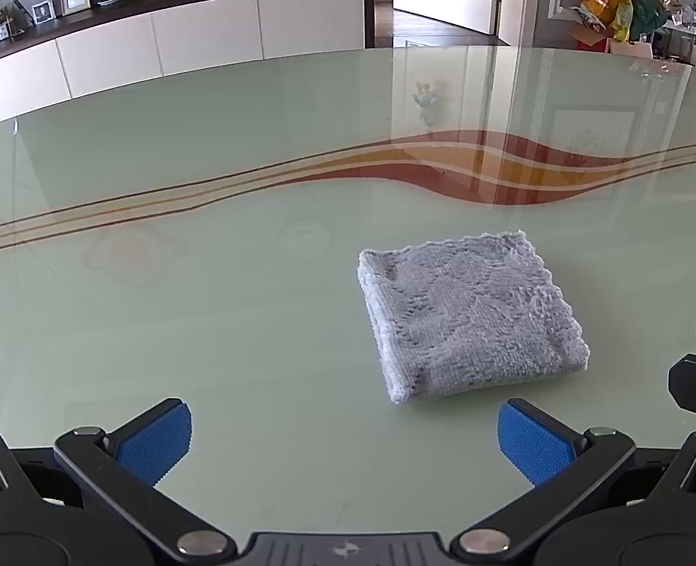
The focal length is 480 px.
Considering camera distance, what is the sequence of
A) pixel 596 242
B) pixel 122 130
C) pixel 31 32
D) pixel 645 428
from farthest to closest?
1. pixel 31 32
2. pixel 122 130
3. pixel 596 242
4. pixel 645 428

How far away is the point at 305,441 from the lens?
0.239 metres

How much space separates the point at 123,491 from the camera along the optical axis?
69mm

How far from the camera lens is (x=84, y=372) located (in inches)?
10.64

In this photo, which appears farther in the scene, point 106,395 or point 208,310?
point 208,310

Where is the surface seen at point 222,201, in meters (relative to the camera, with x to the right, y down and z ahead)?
(-0.104, -0.068, 0.389)

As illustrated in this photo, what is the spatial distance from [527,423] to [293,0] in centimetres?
169.9

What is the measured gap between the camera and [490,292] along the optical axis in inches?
11.61

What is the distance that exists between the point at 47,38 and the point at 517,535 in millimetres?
1939

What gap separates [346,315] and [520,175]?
8.78 inches

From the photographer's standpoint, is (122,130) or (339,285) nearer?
(339,285)

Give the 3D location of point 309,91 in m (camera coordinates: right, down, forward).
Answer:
(-0.046, -0.230, 0.547)

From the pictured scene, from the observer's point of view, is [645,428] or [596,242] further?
[596,242]

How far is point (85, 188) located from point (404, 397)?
36.9 cm

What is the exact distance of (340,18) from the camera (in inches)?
60.62

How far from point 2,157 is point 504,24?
234.1 cm

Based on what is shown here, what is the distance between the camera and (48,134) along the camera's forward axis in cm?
52.8

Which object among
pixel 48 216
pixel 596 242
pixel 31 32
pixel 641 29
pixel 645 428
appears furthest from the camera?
pixel 641 29

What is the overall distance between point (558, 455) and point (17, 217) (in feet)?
1.608

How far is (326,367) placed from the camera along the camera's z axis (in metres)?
0.272

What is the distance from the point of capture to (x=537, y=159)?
0.430m

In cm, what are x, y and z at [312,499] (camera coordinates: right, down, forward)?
(-1.7, 10.5, 21.7)

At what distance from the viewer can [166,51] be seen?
1.495 m
